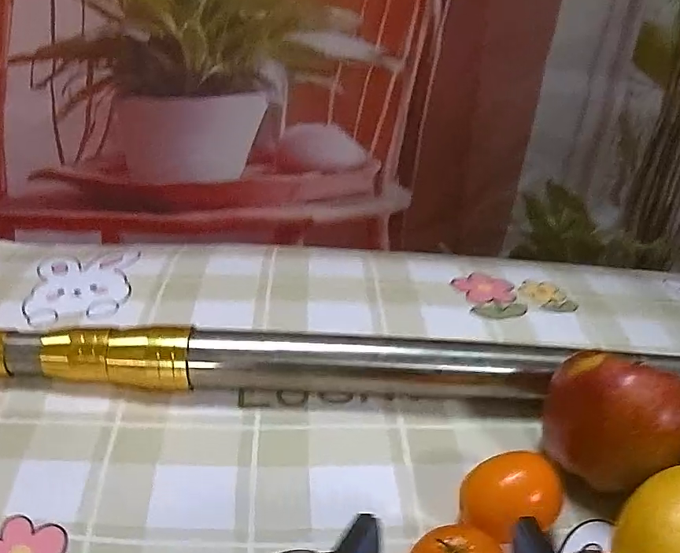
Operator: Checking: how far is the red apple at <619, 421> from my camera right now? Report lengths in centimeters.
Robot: 20.3
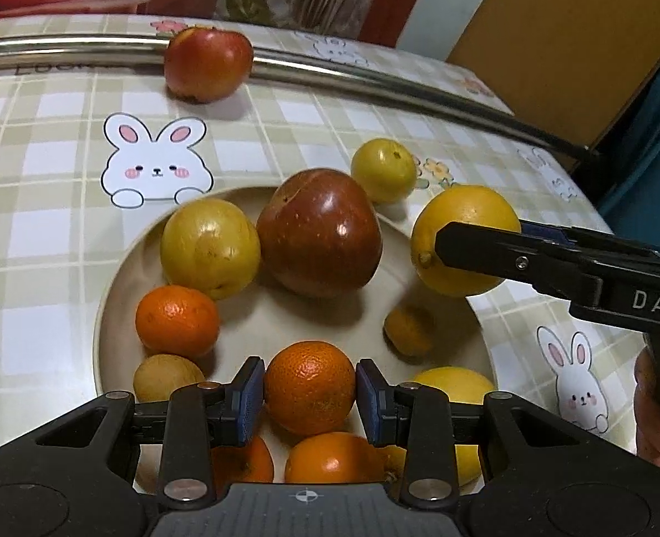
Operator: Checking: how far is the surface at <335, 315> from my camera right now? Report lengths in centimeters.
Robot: 22.1
